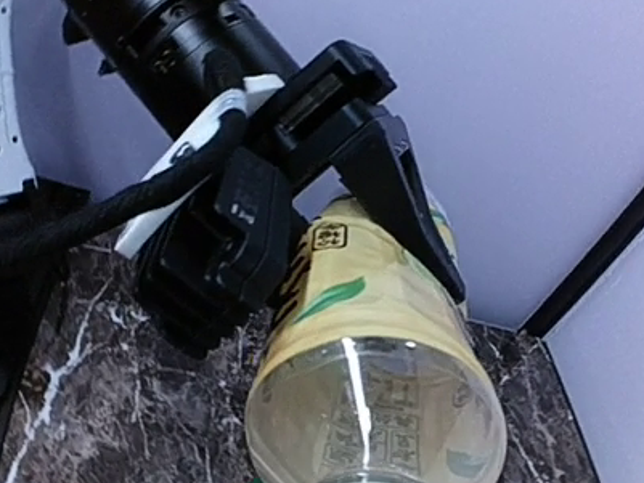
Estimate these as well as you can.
### The spot at pixel (x=431, y=418) — depth?
approximately 4.0 inches

### The spot at pixel (x=85, y=142) — depth?
approximately 24.1 inches

### The spot at pixel (x=413, y=470) — depth?
approximately 3.8 inches

### The spot at pixel (x=399, y=379) — depth?
approximately 4.1 inches

